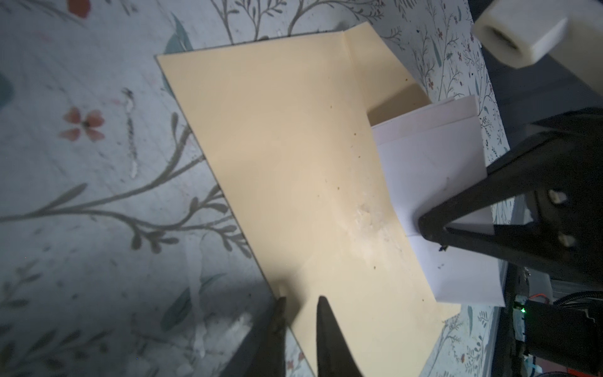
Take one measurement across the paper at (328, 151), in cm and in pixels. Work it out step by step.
Physical size ≈ 22.8 cm
Edge pixels: (273, 40), (429, 354)
Apparent size = √((429 − 273)² + (354 − 40)²) = 351 px
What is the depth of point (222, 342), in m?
0.082
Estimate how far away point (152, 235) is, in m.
0.073
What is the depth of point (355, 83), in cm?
14.3
